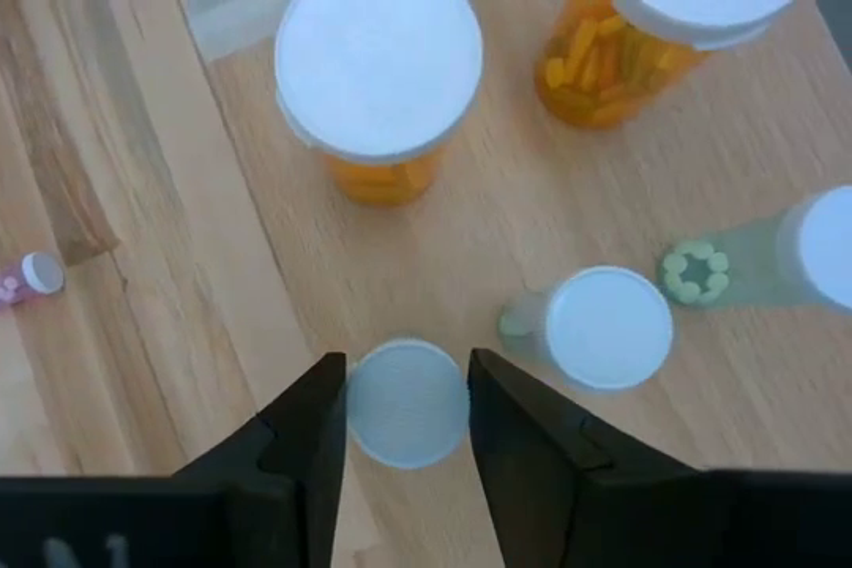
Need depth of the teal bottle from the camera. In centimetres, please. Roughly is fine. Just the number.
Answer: 11
